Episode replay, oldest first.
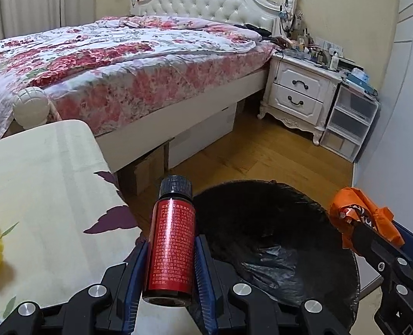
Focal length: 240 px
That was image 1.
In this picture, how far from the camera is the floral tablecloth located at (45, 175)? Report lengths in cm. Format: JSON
{"result_cm": 21.7}
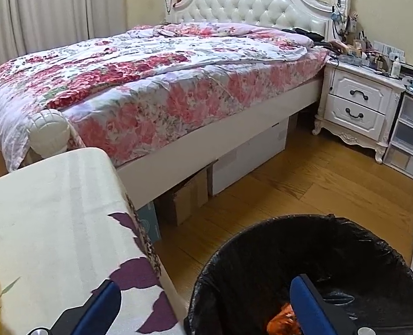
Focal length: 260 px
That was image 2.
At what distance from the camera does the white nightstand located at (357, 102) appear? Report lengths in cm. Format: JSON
{"result_cm": 142.5}
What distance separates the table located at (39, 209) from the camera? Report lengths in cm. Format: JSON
{"result_cm": 22.6}
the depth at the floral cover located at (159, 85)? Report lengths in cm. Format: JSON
{"result_cm": 67.7}
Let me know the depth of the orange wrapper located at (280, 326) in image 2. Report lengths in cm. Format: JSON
{"result_cm": 27.7}
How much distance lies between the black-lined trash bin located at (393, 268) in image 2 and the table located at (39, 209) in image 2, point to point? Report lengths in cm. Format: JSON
{"result_cm": 41.0}
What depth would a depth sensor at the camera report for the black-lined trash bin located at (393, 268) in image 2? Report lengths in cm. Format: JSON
{"result_cm": 24.3}
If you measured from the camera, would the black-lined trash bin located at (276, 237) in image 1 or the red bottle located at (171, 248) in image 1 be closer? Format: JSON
{"result": "red bottle"}
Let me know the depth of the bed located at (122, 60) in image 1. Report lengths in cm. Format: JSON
{"result_cm": 67.3}
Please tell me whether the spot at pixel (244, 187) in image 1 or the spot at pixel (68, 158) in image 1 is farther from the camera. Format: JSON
{"result": "spot at pixel (244, 187) in image 1"}
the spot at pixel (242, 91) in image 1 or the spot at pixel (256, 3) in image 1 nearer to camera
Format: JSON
{"result": "spot at pixel (242, 91) in image 1"}
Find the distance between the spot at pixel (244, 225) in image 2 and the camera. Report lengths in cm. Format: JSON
{"result_cm": 104.4}
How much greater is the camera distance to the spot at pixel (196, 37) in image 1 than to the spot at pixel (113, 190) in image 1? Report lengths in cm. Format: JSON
{"result_cm": 93.3}
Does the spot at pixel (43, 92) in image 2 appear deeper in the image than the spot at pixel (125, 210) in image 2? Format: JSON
{"result": true}
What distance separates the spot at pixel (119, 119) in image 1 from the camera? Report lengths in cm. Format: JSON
{"result_cm": 71.5}
